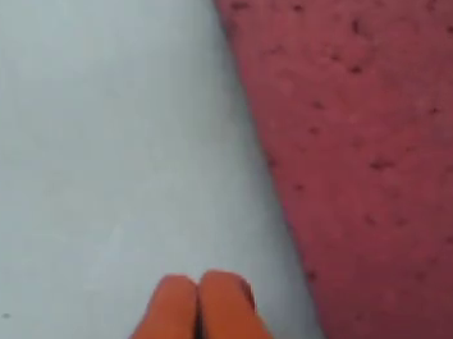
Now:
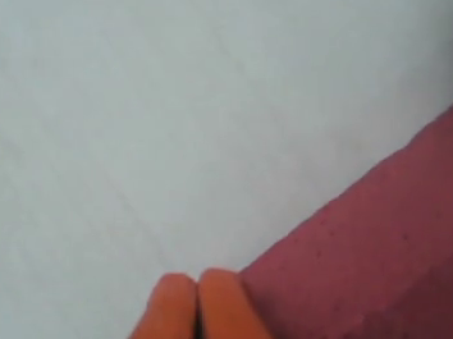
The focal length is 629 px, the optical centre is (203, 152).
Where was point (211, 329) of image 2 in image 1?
on the gripper
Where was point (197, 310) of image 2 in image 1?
on the gripper
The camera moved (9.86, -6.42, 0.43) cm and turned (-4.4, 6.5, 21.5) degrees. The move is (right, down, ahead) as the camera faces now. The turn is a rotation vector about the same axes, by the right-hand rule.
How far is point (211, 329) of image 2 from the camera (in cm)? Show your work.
In image 1: it moves with the camera, so can't triangulate
Depth ≈ 9.3 cm
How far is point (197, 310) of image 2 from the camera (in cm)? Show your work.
In image 1: it moves with the camera, so can't triangulate
Depth ≈ 10.0 cm
